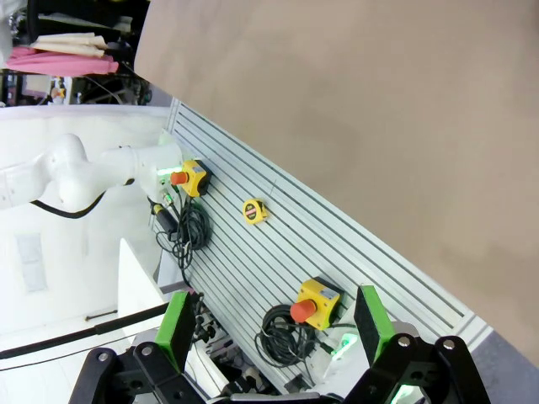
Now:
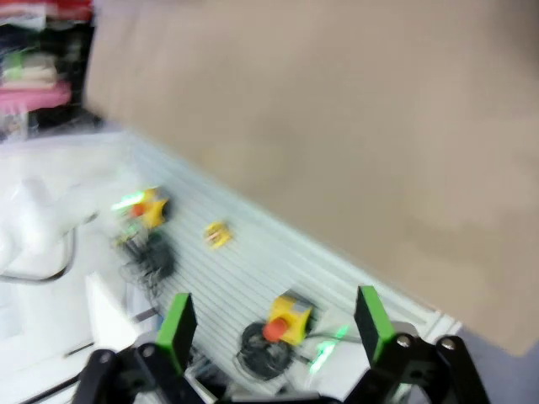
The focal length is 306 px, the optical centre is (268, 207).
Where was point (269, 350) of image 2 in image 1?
[293, 334]
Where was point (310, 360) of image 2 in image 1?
[333, 349]
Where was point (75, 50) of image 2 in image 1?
[128, 21]
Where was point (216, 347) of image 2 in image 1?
[240, 324]
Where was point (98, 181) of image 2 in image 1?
[140, 147]
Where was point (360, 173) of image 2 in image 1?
[408, 157]
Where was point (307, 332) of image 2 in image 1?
[334, 319]
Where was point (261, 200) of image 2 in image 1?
[304, 176]
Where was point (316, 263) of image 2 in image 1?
[351, 249]
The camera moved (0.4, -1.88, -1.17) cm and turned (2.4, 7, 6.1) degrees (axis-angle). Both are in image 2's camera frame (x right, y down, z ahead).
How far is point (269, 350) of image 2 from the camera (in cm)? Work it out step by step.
Same point in image 1: (293, 334)
Lens distortion: too large to triangulate
Estimated depth: about 67.2 cm
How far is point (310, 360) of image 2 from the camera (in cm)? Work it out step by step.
Same point in image 1: (333, 349)
Lens distortion: too large to triangulate
Estimated depth: about 59.3 cm
